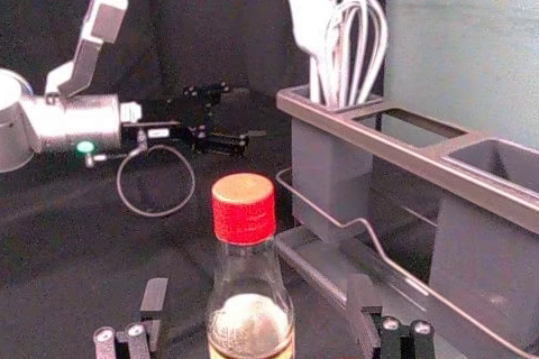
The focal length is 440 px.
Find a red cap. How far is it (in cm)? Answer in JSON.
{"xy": [243, 196], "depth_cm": 19.9}
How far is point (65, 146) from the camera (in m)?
0.43
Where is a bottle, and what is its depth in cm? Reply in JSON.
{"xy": [249, 311], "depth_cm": 21.4}
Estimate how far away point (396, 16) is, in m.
0.93
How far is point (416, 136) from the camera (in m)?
0.96
